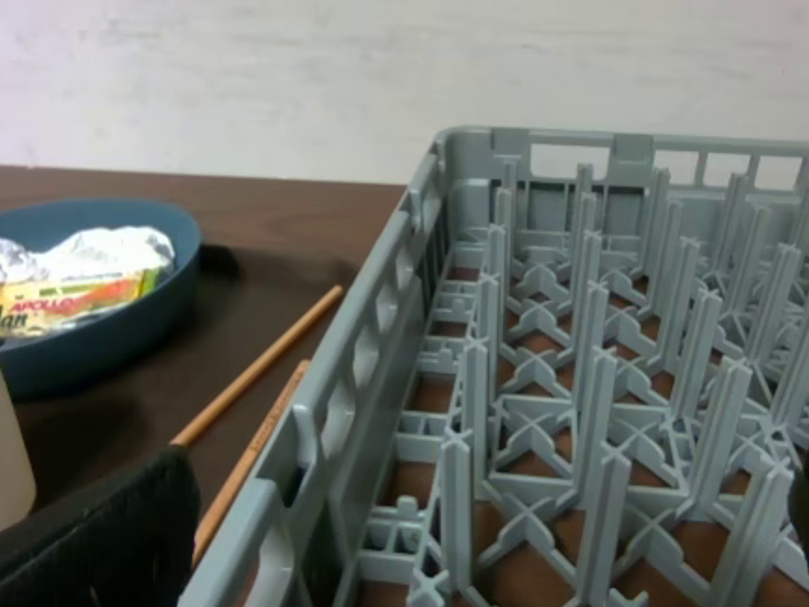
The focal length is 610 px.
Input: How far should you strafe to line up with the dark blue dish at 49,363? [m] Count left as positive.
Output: 0.236
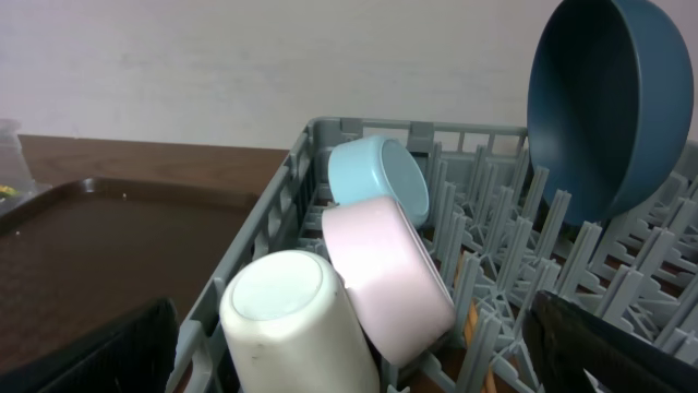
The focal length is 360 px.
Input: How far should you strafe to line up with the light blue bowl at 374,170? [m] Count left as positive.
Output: -0.024
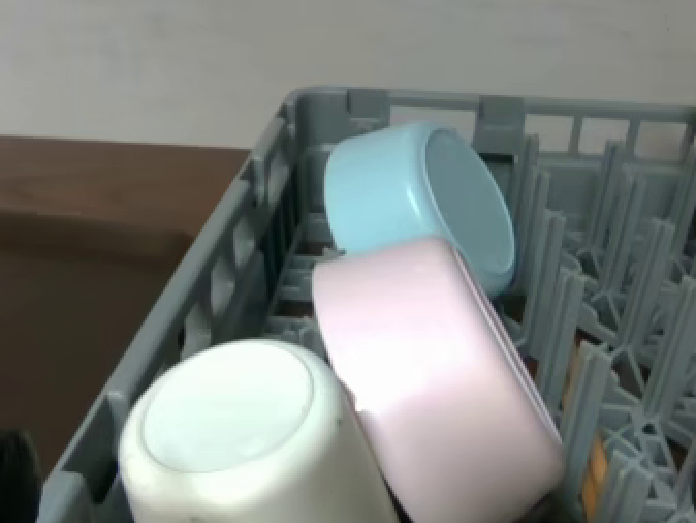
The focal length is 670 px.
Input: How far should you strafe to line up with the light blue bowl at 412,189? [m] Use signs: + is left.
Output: -0.024
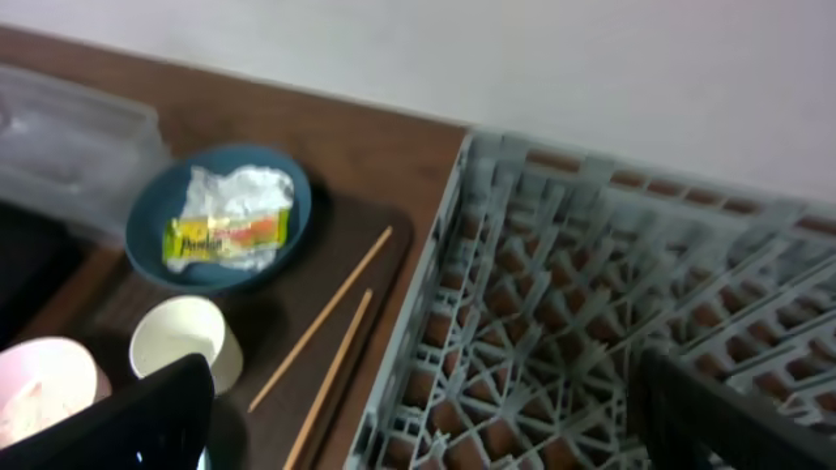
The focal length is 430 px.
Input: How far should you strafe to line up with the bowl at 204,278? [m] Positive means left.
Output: 0.235
